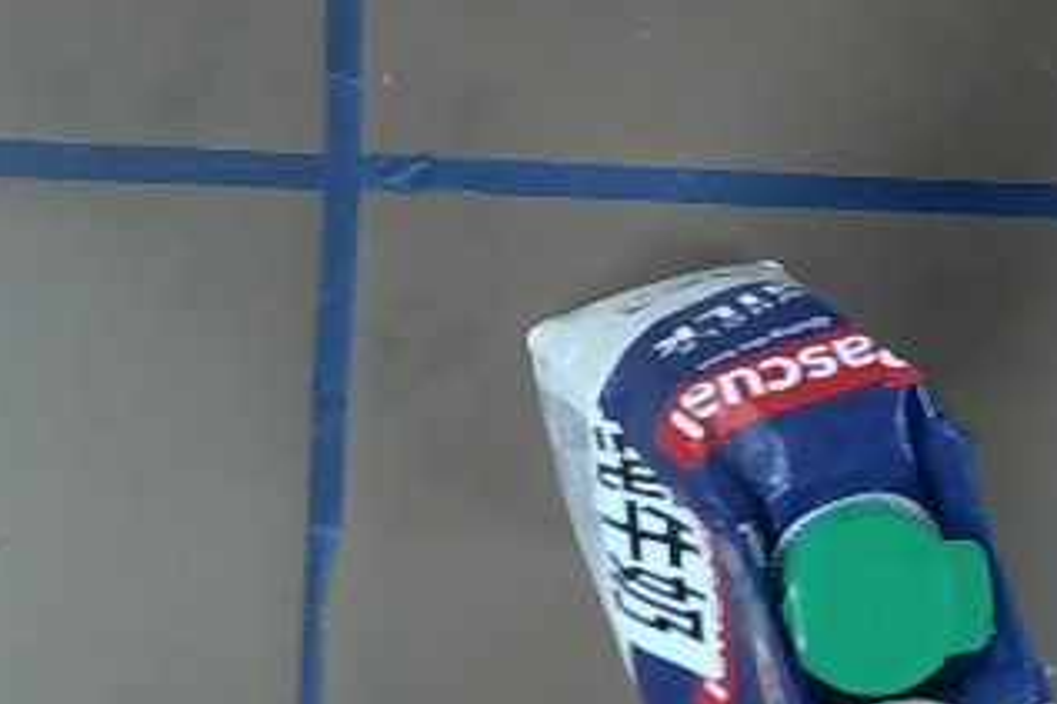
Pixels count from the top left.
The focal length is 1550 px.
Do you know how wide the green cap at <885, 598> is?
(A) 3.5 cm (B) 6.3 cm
(A)
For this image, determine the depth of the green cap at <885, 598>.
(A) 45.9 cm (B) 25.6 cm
(B)
